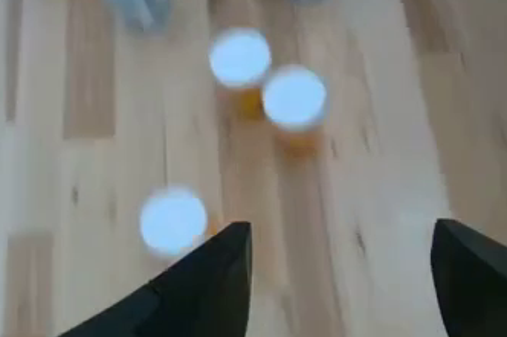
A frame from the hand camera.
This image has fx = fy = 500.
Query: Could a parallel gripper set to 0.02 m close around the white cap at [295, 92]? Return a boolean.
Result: false
